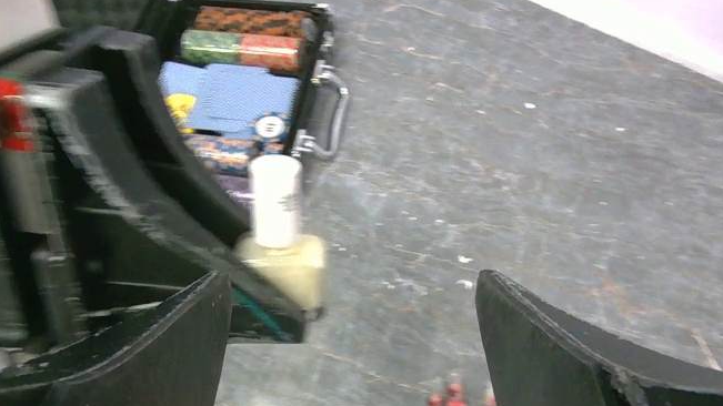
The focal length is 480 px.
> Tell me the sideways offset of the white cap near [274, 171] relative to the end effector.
Left: 2.7 cm.
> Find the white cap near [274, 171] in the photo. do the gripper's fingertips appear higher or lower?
Lower.
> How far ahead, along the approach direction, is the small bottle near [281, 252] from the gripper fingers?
2.3 cm.
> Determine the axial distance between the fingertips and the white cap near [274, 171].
3.4 cm.
